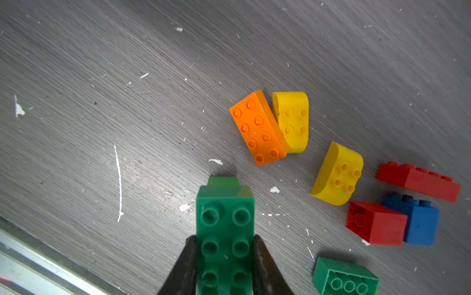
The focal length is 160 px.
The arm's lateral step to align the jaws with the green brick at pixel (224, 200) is 2 millimeters to the left.
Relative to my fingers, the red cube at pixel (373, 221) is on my right.
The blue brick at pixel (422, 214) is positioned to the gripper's right.
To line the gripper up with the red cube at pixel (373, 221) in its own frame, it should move 150 millimeters to the right and 50 millimeters down.
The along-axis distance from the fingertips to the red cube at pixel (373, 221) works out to 59 millimeters.
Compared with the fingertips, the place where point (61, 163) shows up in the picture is higher.
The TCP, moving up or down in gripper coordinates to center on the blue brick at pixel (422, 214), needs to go 45 millimeters down.
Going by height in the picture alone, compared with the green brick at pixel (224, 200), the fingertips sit lower.
